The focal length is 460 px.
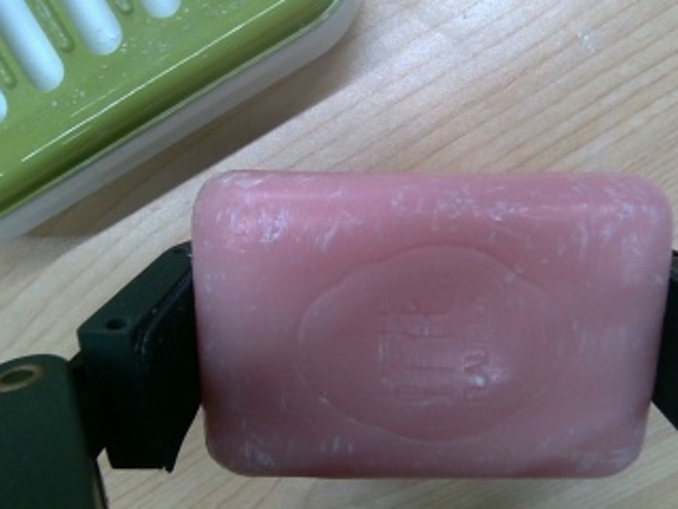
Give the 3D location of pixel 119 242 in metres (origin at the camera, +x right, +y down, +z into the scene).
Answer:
(-0.062, -0.003, 0.134)

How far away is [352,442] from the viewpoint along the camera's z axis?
0.238ft

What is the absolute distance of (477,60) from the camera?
12.0 cm

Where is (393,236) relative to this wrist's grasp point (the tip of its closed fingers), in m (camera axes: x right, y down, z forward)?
(-0.010, -0.005, -0.046)

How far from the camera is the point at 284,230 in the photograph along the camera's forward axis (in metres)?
0.066

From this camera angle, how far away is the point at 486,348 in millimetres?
67

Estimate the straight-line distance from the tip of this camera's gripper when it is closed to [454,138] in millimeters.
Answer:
39

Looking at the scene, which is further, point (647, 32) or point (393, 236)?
point (647, 32)

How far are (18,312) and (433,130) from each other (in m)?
0.130

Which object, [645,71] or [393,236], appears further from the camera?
[645,71]

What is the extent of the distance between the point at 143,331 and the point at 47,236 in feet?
0.288

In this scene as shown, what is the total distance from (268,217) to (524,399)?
0.048 metres

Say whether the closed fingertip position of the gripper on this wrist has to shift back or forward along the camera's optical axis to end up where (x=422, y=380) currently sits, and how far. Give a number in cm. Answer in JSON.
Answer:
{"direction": "back", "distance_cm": 4.2}

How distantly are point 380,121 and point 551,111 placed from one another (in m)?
0.046

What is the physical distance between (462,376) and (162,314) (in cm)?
4.7

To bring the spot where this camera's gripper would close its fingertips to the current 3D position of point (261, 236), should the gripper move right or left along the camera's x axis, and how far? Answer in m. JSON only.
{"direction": "left", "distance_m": 0.028}

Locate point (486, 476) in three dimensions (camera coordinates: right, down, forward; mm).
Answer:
(24, 36, 73)

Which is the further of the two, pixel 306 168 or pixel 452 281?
pixel 306 168

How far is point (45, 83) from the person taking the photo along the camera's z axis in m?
0.120

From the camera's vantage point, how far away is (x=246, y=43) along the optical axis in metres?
0.092

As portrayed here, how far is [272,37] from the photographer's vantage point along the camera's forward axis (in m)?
0.092

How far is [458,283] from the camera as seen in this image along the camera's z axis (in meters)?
0.065

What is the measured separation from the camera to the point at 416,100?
0.123 meters

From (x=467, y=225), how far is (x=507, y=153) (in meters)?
0.070

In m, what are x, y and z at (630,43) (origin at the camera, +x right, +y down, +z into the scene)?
(0.077, -0.056, 0.116)
